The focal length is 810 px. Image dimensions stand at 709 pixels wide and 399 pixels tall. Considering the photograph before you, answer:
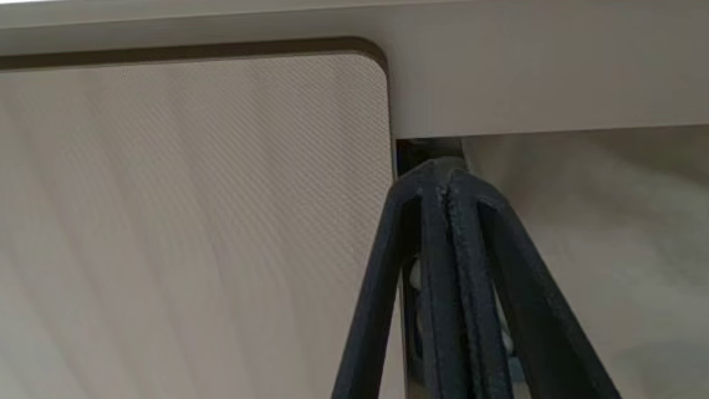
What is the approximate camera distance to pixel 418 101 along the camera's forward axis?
44.8cm

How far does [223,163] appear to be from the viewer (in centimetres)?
46.4

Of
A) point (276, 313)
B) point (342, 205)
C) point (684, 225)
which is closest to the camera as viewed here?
point (342, 205)

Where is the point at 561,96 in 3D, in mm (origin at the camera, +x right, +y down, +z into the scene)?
(114, -57, 444)

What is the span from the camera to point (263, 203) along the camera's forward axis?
0.48m

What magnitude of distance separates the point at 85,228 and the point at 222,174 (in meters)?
0.10

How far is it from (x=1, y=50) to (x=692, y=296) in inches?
22.72

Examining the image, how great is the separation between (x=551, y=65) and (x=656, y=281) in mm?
347

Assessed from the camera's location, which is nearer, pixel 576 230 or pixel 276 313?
pixel 276 313

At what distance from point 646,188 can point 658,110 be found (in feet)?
0.90

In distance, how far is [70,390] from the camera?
626 millimetres

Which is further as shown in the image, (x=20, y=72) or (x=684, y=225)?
(x=684, y=225)

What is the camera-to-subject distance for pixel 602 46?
418mm

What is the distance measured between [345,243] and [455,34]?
0.16 meters

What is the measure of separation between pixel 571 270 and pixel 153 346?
0.36 m

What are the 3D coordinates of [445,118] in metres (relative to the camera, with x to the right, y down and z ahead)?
(0.052, -0.046, 0.457)

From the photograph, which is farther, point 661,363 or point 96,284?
point 661,363

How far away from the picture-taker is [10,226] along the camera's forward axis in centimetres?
50.2

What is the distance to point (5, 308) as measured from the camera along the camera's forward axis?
0.56 metres

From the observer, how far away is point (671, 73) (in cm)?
43.1

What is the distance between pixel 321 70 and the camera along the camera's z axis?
16.53 inches

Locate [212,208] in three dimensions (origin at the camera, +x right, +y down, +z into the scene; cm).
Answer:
(-8.5, 0.5, 48.9)

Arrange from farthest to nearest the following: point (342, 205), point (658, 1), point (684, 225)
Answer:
point (684, 225) > point (342, 205) > point (658, 1)
